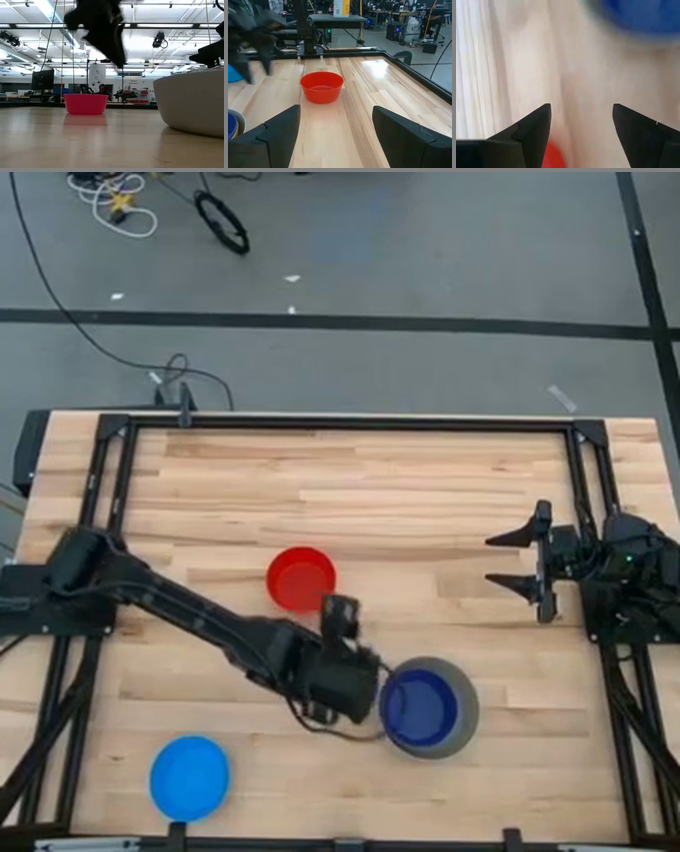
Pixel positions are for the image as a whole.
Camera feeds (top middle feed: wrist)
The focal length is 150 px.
Operator: For the next grasp on the red bowl at x=322, y=86, shift left or shift right?
Robot: With respect to the fingers, the red bowl at x=322, y=86 is located on the left.
Operator: Tell me the along-axis distance from the gripper's tips to the red bowl at x=322, y=86. In inches, please.
Robot: The red bowl at x=322, y=86 lies ahead of the gripper tips, along the gripper axis, by 13.5 in.
